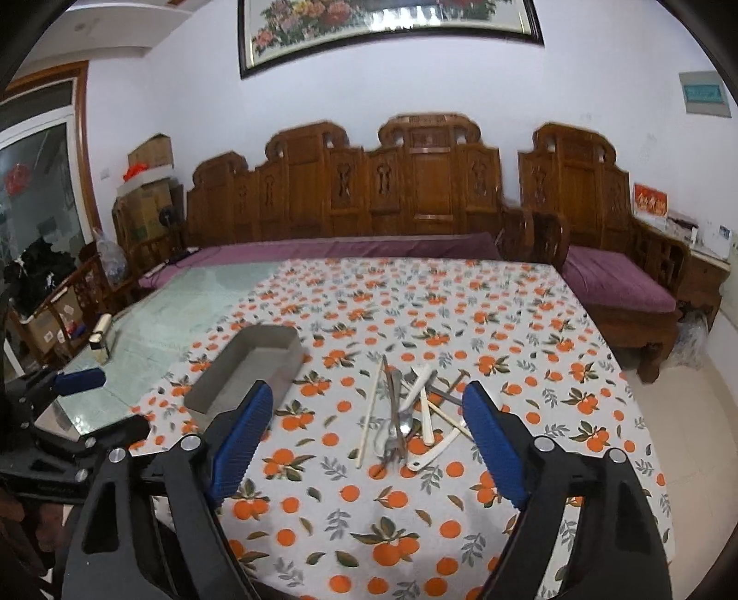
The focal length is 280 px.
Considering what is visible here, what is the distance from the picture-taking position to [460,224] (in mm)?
1308

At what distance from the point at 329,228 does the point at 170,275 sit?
96.8cm

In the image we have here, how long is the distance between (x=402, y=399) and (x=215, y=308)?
571mm

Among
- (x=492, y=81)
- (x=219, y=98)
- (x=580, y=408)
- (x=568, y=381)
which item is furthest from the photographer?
(x=219, y=98)

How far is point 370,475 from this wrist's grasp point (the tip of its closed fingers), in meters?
0.21

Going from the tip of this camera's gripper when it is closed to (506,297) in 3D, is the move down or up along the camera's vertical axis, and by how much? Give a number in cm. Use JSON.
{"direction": "up", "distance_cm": 7.0}

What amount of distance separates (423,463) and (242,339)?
0.37m

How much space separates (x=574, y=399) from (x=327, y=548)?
0.38 m

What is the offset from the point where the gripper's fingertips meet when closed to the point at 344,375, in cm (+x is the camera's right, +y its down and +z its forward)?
(-3.6, 6.2, 30.4)

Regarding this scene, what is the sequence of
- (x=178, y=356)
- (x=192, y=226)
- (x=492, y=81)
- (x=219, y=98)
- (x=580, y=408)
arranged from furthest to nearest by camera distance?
1. (x=192, y=226)
2. (x=219, y=98)
3. (x=492, y=81)
4. (x=178, y=356)
5. (x=580, y=408)

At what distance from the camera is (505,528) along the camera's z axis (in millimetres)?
200

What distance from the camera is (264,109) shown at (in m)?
1.35

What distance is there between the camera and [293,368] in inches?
17.02

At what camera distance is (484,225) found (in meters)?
1.27

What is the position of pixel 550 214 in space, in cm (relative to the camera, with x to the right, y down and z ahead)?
(61.6, -32.8, 77.4)

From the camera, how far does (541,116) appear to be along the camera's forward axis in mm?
994

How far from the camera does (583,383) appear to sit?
0.34 meters

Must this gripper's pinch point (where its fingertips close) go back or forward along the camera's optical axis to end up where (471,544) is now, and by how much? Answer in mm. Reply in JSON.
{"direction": "forward", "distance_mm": 65}

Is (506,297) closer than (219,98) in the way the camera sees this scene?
Yes

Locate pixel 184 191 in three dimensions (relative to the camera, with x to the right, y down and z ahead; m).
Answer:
(-1.453, -0.955, 1.768)

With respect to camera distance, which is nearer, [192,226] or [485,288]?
[485,288]

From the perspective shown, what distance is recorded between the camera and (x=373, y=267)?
79.5 centimetres

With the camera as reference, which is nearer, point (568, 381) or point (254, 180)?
point (568, 381)

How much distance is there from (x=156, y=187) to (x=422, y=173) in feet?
6.14

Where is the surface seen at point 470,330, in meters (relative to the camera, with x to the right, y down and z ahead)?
(0.189, 0.034, 0.496)

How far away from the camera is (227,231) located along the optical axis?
1.70 meters

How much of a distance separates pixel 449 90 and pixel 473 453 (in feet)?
5.09
